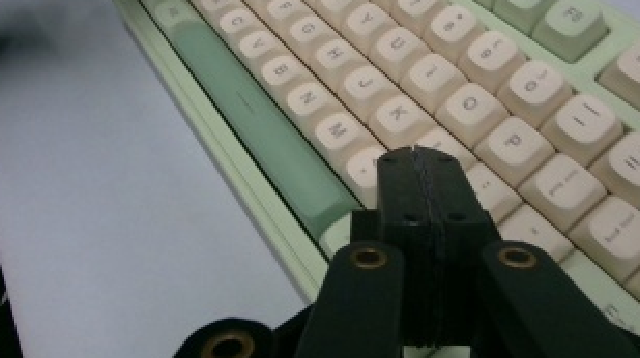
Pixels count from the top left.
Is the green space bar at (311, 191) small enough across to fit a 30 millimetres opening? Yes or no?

yes

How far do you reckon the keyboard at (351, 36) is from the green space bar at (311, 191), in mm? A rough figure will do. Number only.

67

